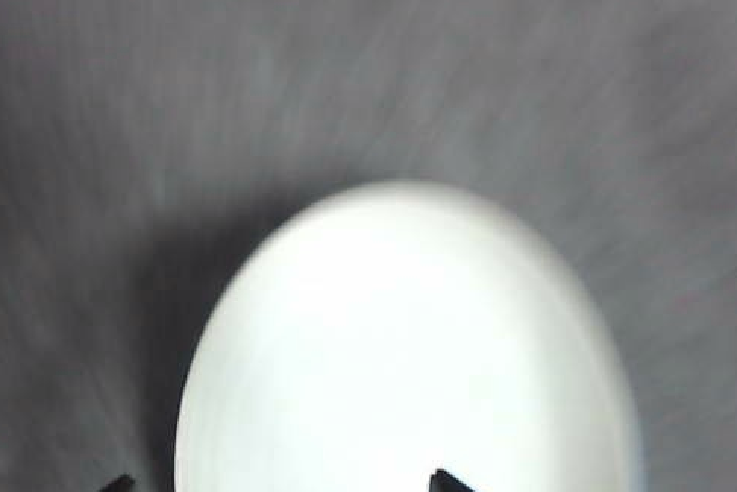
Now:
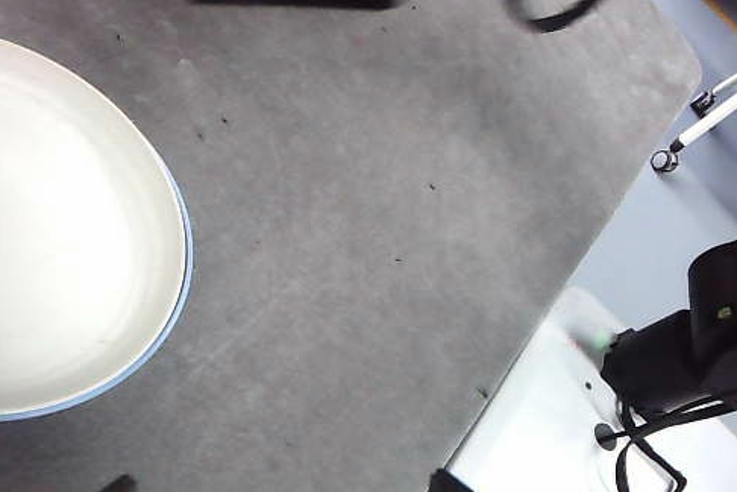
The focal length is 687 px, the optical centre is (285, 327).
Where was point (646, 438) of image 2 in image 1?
out of view
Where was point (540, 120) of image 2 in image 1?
out of view
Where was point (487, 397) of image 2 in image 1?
out of view
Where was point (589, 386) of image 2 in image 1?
out of view
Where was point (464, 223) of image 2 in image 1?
out of view
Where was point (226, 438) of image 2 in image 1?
out of view
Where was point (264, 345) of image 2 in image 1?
out of view
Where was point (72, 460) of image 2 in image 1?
out of view
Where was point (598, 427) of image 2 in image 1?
out of view
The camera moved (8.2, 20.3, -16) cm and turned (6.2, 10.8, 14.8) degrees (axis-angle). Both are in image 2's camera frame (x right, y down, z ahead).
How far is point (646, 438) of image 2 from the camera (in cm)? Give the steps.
Same point in image 1: out of view, so can't triangulate
Depth by eye ≈ 50.3 cm
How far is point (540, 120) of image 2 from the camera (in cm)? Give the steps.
Same point in image 1: out of view, so can't triangulate
Depth by eye ≈ 61.5 cm
